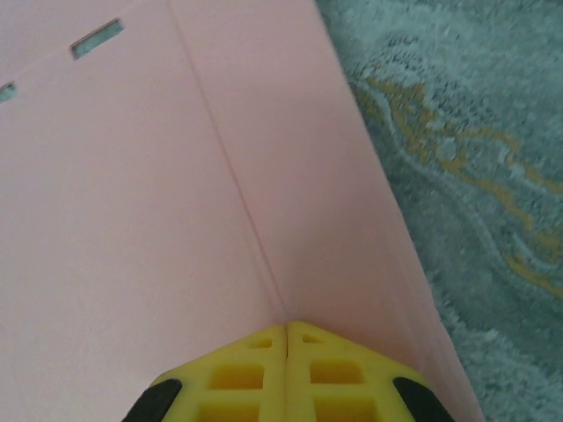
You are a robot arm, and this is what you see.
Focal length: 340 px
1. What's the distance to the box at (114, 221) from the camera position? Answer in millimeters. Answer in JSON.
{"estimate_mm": 114}
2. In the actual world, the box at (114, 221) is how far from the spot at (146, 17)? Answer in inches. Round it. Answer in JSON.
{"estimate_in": 3}
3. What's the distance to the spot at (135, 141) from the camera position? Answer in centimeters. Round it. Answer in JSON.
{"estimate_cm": 11}
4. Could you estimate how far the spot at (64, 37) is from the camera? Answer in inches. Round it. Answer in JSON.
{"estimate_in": 5}
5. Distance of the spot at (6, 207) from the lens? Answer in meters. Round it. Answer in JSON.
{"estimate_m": 0.13}
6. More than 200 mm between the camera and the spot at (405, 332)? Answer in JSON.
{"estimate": false}
